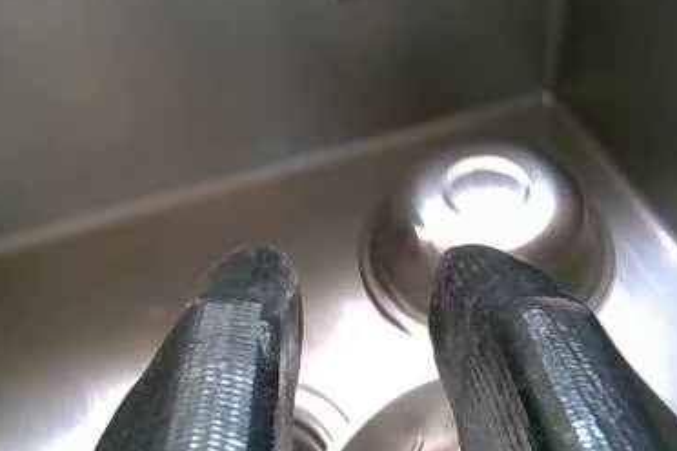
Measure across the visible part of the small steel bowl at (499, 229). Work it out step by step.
True size ≈ 13.5 cm
Edges: (364, 242), (600, 220)
Apparent size = √((600 - 364)² + (242 - 220)²) = 237 px
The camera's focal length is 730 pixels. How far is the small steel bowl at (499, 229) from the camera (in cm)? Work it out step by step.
Depth = focal length · true size / apparent size = 730 · 13.5 / 237 = 41.6 cm
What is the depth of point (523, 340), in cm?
7.0
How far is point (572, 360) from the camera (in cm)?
6.6
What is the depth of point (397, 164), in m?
0.478
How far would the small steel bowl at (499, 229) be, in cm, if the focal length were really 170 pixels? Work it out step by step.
Depth = focal length · true size / apparent size = 170 · 13.5 / 237 = 9.7 cm
